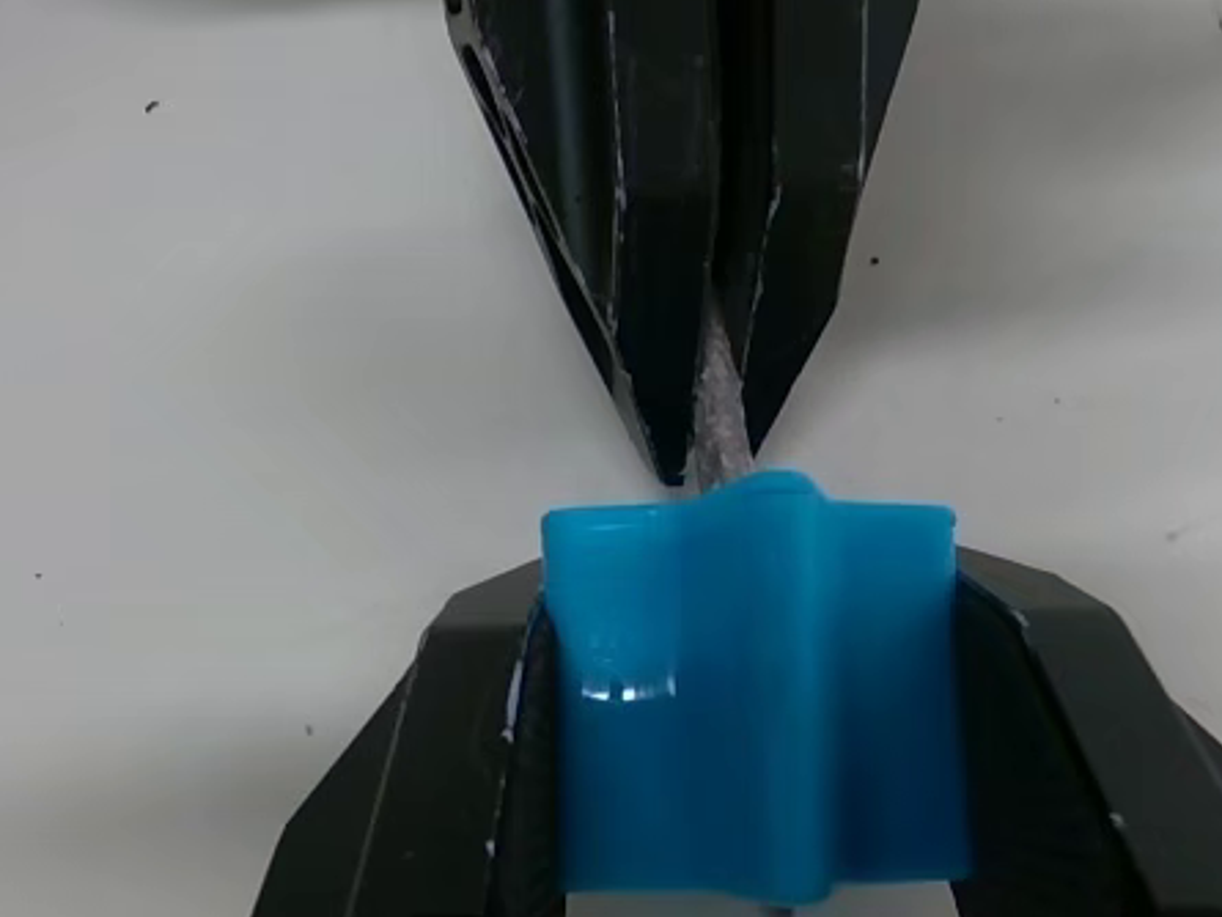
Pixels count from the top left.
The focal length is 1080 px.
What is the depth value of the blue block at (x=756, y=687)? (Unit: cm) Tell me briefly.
In camera coordinates, the blue block at (x=756, y=687) has a depth of 7.5 centimetres.
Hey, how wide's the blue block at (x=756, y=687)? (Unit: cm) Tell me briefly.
The physical width of the blue block at (x=756, y=687) comes out to 2.9 centimetres.
